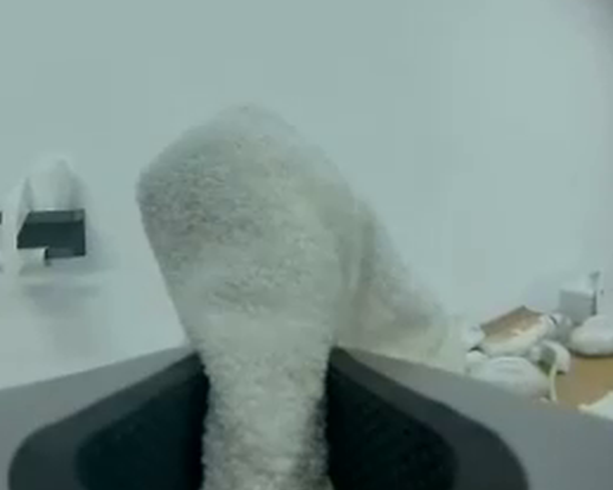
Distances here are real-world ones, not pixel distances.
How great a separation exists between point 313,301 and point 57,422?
2.83 inches

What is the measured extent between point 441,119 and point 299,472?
1056mm

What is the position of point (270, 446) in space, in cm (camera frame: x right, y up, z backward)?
(-0.9, -5.6, -9.6)

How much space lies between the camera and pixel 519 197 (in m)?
1.161

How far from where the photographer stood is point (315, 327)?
107 mm

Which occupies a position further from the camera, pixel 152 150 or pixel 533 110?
pixel 533 110

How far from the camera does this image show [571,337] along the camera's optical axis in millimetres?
902

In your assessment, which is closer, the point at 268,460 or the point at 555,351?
the point at 268,460

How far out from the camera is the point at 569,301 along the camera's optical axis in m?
1.118

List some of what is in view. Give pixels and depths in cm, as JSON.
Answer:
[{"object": "cloth", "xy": [254, 396], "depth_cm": 9.7}]

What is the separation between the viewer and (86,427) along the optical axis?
0.195ft

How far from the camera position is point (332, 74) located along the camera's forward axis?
82.2cm

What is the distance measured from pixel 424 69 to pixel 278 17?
0.462 meters

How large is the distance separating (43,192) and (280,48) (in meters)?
0.610

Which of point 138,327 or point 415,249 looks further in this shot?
point 415,249

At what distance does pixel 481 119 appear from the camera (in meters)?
1.052

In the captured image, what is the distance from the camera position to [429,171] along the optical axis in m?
0.976

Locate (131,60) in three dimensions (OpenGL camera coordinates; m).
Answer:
(-0.369, 0.381, -0.628)
